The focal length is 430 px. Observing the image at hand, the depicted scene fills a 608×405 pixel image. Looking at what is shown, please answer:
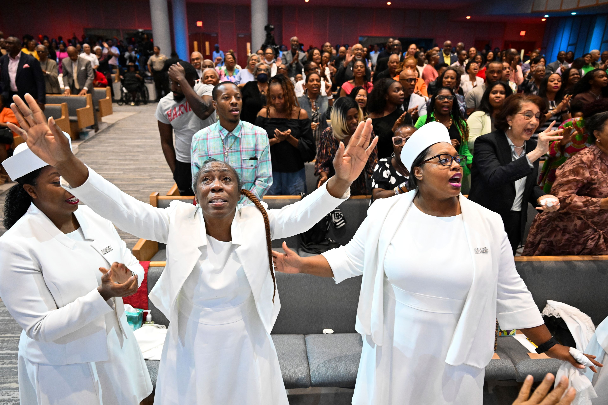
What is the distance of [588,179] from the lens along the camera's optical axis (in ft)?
8.48

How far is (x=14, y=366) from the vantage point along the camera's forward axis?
2844 millimetres

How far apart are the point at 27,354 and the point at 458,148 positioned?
10.5 ft

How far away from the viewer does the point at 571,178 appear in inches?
102

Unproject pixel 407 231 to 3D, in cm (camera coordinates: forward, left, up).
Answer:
(177, -43, -12)

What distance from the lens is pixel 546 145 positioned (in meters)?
2.27

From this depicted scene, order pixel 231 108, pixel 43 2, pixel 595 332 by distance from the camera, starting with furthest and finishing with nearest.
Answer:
1. pixel 43 2
2. pixel 231 108
3. pixel 595 332

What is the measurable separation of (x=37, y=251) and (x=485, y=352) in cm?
178

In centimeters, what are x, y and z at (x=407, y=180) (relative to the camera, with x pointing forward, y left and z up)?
(301, -73, 16)

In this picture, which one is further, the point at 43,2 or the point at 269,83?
the point at 43,2

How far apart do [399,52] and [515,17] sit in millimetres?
13080

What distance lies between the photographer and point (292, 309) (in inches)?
116

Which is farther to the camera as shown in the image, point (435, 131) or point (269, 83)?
point (269, 83)

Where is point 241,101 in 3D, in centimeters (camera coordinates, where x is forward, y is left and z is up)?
(301, 44, 71)

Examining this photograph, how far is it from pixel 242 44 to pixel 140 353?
1906 centimetres

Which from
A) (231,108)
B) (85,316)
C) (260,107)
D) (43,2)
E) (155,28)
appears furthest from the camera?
(43,2)

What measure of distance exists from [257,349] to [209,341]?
21 cm

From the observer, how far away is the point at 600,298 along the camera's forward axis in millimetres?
2979

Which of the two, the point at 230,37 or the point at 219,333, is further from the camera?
the point at 230,37

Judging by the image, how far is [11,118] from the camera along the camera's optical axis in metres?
5.66

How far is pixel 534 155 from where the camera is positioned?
7.57 ft

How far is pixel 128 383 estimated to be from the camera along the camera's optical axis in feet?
6.12

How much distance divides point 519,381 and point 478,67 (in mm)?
5630
